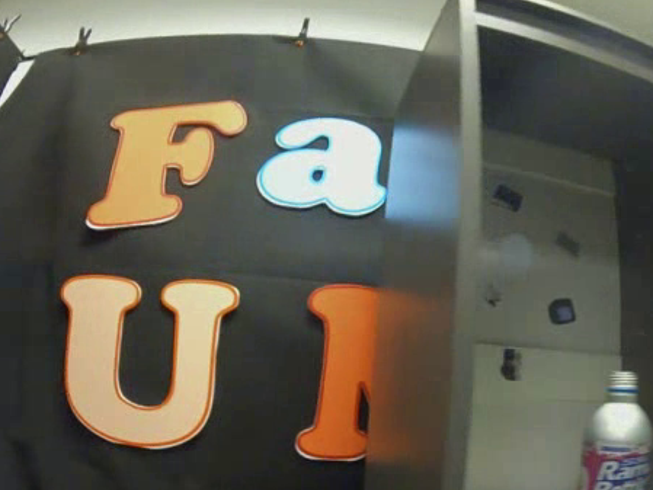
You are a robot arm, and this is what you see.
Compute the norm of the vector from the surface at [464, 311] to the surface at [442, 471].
~0.115 meters
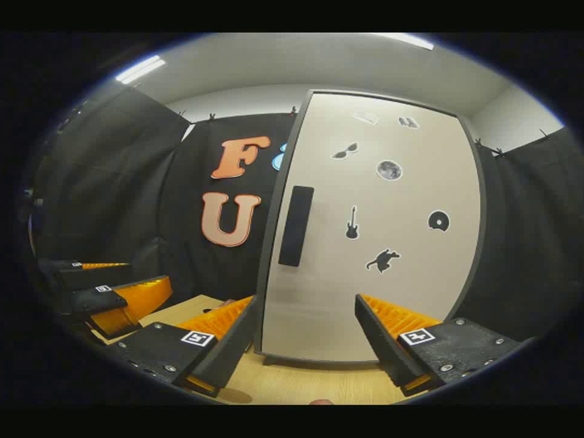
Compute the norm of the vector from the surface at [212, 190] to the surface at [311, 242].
~0.771 meters
